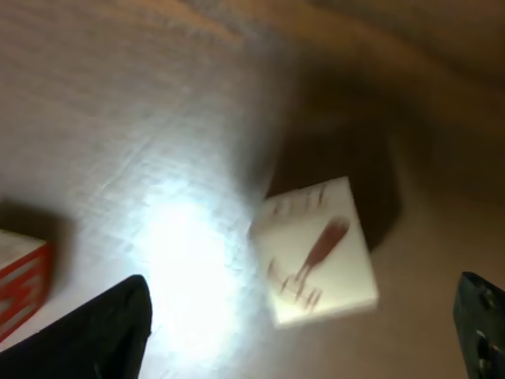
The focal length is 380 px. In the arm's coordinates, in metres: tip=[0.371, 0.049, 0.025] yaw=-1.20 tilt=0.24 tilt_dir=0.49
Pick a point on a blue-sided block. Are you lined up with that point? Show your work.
Blue-sided block: at (313, 262)
Going straight down, the gripper lands at: (295, 289)
Error right in the picture ≈ 0.005 m
Error up in the picture ≈ 0.009 m
Picture right, in the arm's axes = (cos(yaw), sin(yaw)) = (cos(-1.20), sin(-1.20)) = (0.362, -0.932)
Picture up, in the arm's axes = (-sin(yaw), cos(yaw)) = (0.932, 0.362)
Move = error right * picture right + error up * picture up = 0.005 * (0.362, -0.932) + 0.009 * (0.932, 0.362) = (0.010, -0.001) m
Goal = tip + move = (0.371, 0.049) + (0.010, -0.001) = (0.381, 0.048) m
Length of the move = sqrt(0.010^2 + (-0.001)^2) = 0.010 m
Lined up (within 0.02 m)? 0.010 < 0.02, so yes
